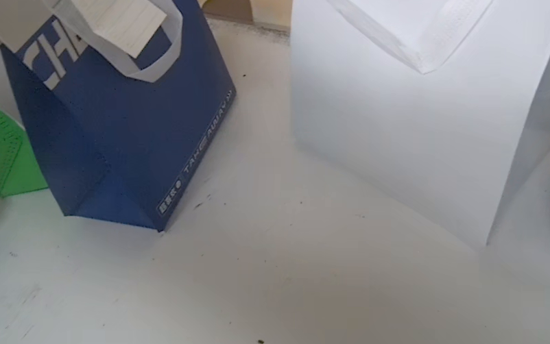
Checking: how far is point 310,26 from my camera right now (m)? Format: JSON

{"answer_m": 0.41}

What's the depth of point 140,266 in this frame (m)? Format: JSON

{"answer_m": 0.45}

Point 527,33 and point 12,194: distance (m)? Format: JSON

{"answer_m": 0.53}

